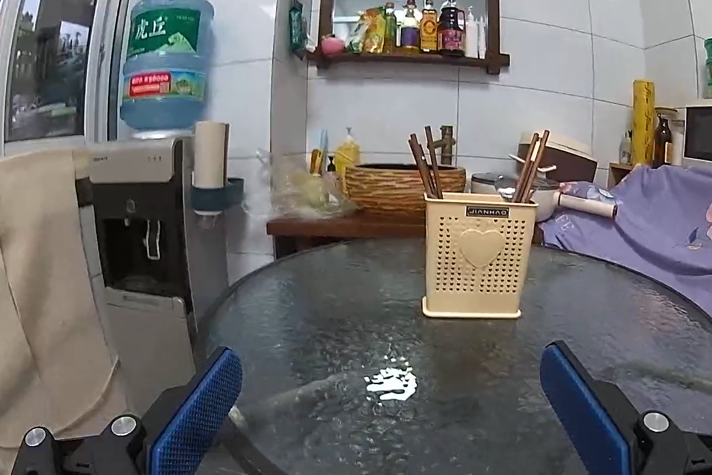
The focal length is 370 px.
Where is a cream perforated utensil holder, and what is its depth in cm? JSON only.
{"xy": [479, 237], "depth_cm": 44.8}
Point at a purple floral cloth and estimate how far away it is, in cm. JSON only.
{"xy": [688, 243], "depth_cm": 79.4}
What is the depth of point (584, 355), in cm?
37.6
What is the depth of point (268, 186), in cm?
105.6
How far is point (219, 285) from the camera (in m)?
1.068
